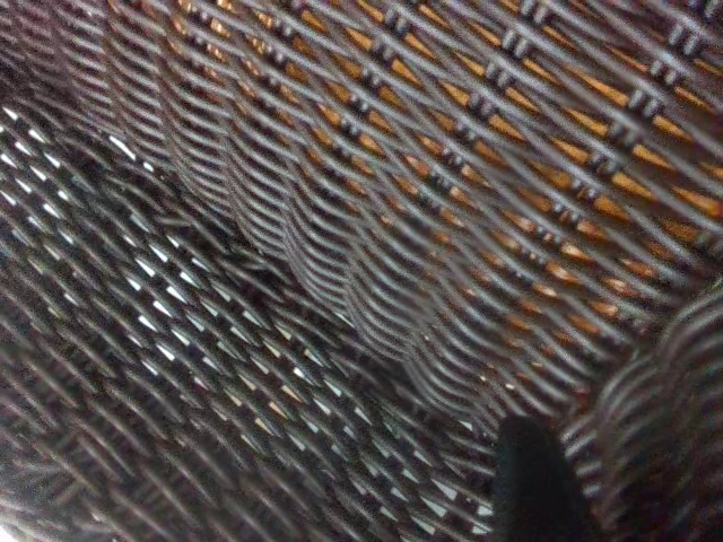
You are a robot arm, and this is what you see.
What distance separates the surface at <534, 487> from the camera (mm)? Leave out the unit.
97

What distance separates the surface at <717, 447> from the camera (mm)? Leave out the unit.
117

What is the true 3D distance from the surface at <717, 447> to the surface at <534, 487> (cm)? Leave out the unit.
4.1

